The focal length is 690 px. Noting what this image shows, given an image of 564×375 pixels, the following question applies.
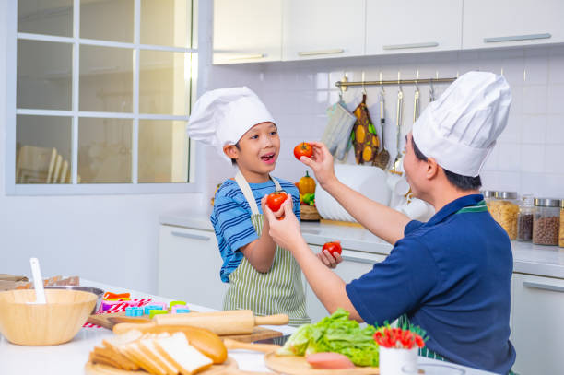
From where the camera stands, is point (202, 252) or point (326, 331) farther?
point (202, 252)

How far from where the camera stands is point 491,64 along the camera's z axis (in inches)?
126

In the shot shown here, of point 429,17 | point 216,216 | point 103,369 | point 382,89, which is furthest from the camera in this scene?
point 382,89

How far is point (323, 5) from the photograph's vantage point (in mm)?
3436

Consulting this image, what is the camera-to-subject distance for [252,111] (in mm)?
2094

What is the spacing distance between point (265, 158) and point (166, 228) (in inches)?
72.1

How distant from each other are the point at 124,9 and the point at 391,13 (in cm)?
146

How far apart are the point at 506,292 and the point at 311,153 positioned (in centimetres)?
81

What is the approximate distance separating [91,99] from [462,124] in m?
2.63

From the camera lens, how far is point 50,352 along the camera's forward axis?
4.33 ft

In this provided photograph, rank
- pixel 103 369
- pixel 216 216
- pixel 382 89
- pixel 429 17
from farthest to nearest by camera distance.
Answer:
pixel 382 89
pixel 429 17
pixel 216 216
pixel 103 369

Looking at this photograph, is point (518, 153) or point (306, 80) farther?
point (306, 80)

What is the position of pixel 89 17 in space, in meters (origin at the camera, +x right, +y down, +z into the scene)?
(-1.00, -0.89, 3.61)

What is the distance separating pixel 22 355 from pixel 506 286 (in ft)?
3.23

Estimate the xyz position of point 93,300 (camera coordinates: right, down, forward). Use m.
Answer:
(-0.37, 0.22, 1.37)

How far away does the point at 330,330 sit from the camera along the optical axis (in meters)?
1.21

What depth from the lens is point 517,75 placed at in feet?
10.2

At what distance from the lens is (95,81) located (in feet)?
12.0

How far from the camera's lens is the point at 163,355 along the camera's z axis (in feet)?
3.80

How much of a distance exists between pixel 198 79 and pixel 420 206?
1.69 metres

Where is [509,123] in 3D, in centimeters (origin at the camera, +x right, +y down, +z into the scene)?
(104, -29, 317)

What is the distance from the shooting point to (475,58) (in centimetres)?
324

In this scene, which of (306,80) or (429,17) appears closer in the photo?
(429,17)
